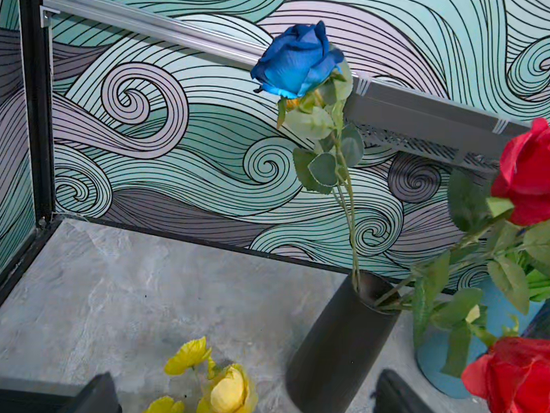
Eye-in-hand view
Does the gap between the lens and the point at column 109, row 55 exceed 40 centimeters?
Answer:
Yes
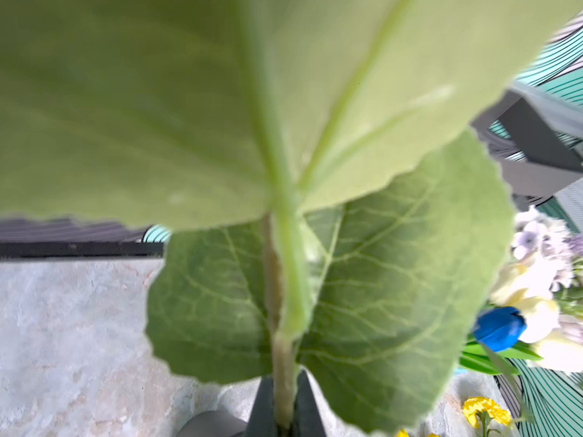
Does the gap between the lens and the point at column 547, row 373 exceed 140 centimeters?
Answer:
No
